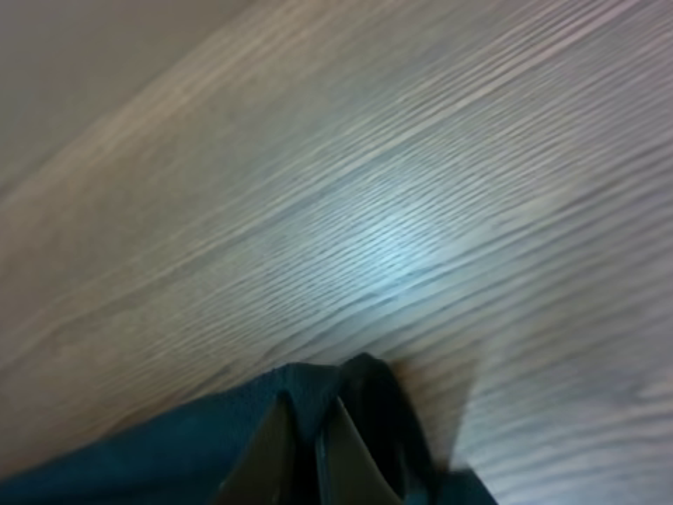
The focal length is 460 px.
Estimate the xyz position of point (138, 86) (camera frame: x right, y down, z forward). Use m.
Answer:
(-0.176, -0.147, 0.389)

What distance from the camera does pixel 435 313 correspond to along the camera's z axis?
0.31m

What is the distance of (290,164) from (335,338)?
0.14m

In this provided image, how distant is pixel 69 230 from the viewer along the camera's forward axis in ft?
1.32

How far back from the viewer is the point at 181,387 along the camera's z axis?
0.36 metres

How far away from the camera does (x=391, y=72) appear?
33.3cm

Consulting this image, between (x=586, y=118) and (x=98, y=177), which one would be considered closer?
(x=586, y=118)

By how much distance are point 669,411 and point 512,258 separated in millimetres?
122

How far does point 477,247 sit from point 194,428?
0.25 metres

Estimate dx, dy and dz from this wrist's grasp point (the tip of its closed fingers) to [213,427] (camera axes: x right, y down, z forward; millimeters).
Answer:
(-88, 100, 251)

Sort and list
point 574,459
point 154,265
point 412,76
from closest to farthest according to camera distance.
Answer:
point 574,459 < point 412,76 < point 154,265

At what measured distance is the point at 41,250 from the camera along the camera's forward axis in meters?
0.41

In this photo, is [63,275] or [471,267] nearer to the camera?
[471,267]

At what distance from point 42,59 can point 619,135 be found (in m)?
0.40

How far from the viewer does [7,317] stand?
16.44 inches

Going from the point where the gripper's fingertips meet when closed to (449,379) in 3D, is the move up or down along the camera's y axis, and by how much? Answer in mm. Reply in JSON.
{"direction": "down", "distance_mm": 50}

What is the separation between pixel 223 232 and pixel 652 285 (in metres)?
0.29

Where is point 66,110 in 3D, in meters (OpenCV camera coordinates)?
(-0.232, -0.122, 0.373)

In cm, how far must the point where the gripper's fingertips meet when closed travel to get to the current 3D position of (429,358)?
23.2

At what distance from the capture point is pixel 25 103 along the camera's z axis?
1.126 ft

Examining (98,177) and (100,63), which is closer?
(100,63)

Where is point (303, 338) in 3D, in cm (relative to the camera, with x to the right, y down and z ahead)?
(-2.5, 6.4, 33.8)

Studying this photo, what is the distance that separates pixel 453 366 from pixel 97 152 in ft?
1.16

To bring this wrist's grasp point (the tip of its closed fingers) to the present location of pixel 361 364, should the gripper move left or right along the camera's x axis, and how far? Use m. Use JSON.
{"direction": "right", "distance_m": 0.024}

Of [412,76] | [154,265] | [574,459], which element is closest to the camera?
[574,459]

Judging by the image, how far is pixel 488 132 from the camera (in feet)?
1.02

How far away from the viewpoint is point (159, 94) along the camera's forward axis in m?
0.39
